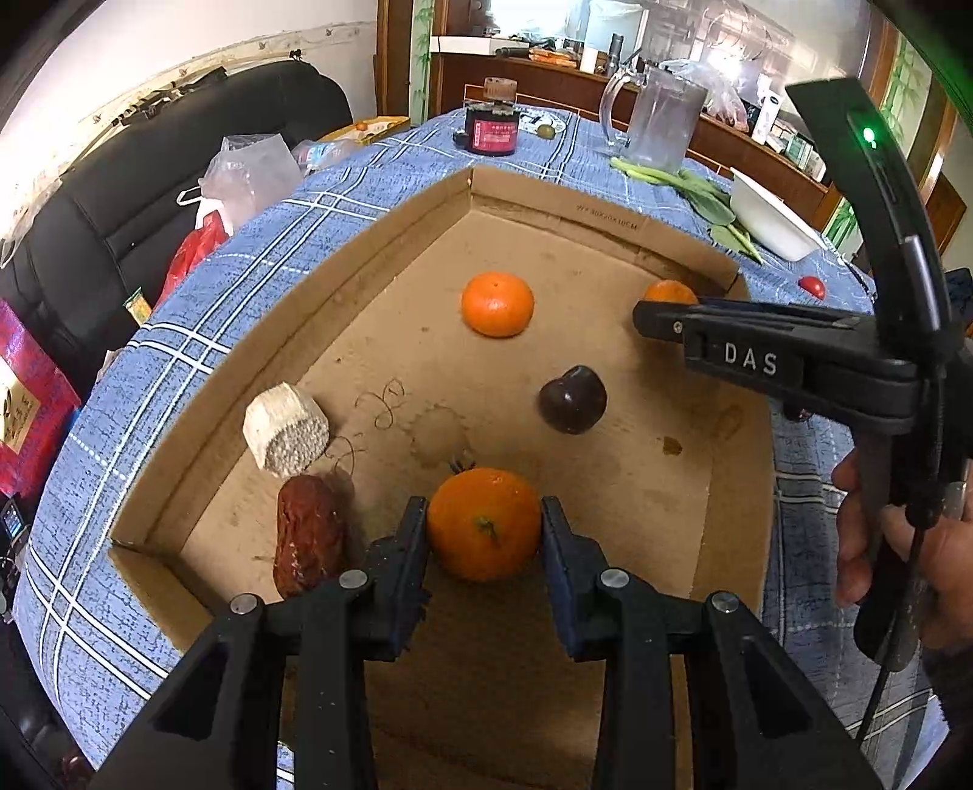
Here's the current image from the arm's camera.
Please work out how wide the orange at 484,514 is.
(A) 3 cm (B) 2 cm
(A) 3 cm
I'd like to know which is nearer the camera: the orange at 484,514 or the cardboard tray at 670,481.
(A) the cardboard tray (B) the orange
(B) the orange
